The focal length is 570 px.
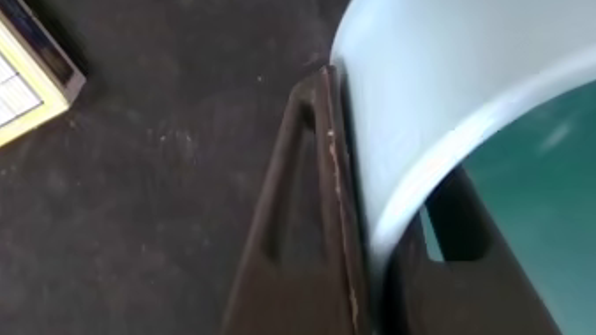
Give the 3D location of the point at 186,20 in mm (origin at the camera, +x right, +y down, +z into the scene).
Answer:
(-31, -40, 153)

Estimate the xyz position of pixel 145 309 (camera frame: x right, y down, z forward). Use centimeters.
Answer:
(-5.4, 5.0, 20.8)

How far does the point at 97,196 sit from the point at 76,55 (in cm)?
4.8

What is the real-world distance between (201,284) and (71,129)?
7.1 centimetres

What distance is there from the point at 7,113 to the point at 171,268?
7.9 cm

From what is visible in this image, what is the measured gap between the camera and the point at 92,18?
151mm

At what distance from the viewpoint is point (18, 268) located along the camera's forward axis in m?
0.19

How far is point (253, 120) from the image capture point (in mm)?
173

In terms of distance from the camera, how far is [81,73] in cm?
16.0

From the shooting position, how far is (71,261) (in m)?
0.20

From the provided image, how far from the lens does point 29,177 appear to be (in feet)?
0.58

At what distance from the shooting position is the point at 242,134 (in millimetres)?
175

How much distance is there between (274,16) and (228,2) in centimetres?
1.3

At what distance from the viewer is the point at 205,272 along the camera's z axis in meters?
0.20

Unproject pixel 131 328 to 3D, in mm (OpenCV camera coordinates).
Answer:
(-60, 57, 212)

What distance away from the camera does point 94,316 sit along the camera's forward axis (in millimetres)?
208

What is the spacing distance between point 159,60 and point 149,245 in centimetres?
6.7
